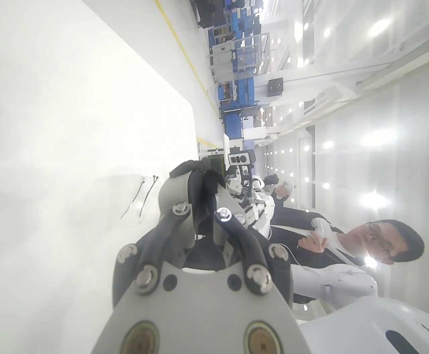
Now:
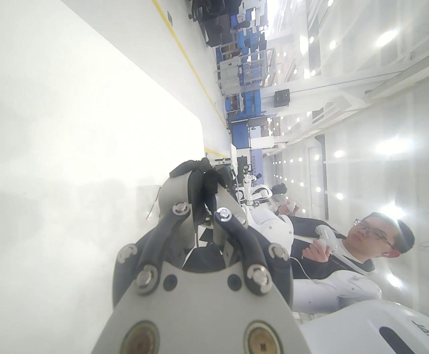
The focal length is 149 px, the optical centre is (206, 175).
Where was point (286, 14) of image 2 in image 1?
out of view
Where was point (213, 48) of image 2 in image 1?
[206, 30]
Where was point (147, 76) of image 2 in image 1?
[124, 43]
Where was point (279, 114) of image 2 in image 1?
[271, 104]
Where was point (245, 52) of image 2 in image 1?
[238, 36]
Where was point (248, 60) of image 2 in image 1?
[242, 45]
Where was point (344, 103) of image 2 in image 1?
[335, 94]
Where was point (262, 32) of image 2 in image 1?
[256, 15]
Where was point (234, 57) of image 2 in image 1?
[228, 41]
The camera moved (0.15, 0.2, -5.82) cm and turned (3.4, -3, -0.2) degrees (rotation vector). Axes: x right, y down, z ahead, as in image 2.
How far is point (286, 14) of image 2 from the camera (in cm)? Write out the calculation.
In image 1: out of view, so can't triangulate
Depth ≈ 490.1 cm
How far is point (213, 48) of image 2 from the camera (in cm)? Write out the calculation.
In image 1: (206, 30)
Lens distortion: small
With the camera's turn undone = (206, 30) rotated by (-3.4, 3, 0.2) degrees = (214, 46)
Shift in y = 46 - 48 = -2 px, too small to triangulate
Depth ≈ 472.6 cm
